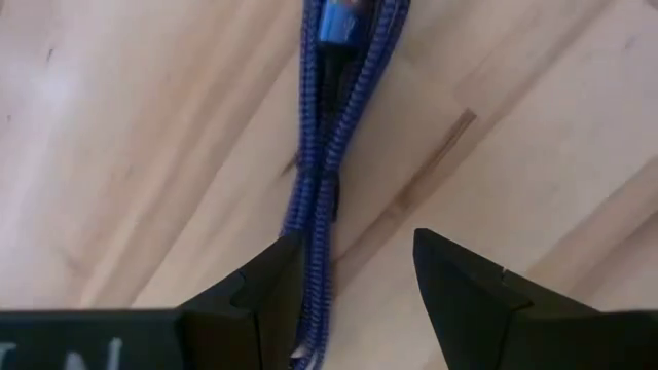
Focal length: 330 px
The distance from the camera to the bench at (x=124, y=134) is 13.1 cm.
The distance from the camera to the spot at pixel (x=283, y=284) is 7.4 cm.
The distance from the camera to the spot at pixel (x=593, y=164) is 10.2 cm.
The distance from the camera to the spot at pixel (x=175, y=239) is 13.8 cm.
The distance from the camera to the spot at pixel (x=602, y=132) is 10.0 cm.
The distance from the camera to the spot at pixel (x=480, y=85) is 10.4 cm.
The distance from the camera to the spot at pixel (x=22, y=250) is 15.5 cm.
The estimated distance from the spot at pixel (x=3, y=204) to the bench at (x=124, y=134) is 7.7 cm.
